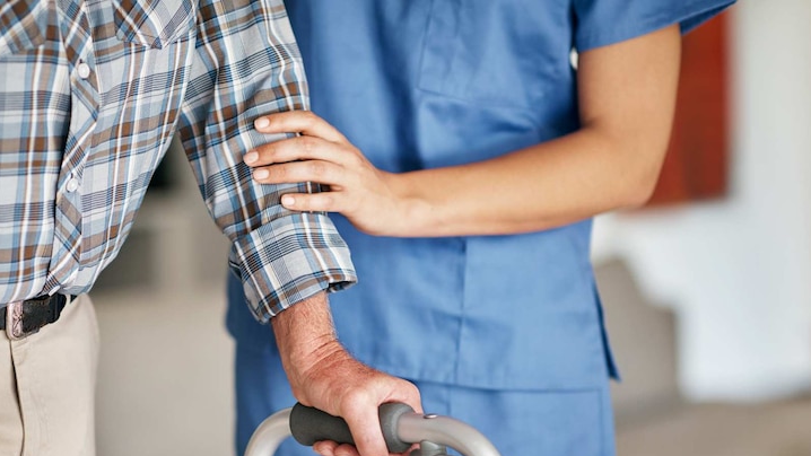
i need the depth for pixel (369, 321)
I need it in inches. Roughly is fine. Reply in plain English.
The distance from the camera to pixel (369, 321) is 80 in.
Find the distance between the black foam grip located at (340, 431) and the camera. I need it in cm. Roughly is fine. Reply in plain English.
From where the picture was taken, the black foam grip located at (340, 431) is about 169 cm away.
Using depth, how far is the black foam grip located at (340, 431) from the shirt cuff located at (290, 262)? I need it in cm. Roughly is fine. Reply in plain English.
The distance of the black foam grip located at (340, 431) from the shirt cuff located at (290, 262) is about 23 cm.
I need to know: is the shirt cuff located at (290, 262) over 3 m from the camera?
No
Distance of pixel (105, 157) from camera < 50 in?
No
